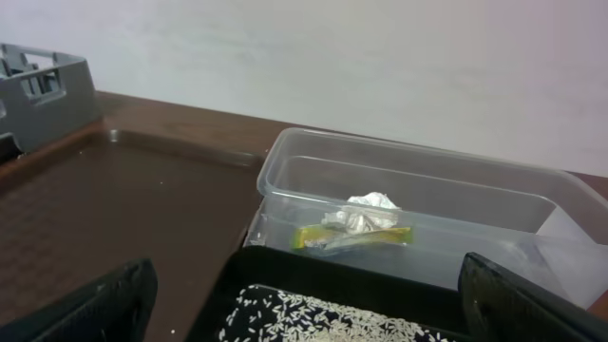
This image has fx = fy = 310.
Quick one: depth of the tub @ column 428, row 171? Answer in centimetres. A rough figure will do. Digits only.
34
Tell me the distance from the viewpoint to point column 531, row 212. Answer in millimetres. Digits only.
343
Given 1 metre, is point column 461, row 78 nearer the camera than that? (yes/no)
yes
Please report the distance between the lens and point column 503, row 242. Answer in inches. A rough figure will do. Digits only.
10
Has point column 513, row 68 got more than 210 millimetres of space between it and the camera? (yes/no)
yes
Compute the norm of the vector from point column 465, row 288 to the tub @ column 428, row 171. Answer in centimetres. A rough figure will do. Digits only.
27
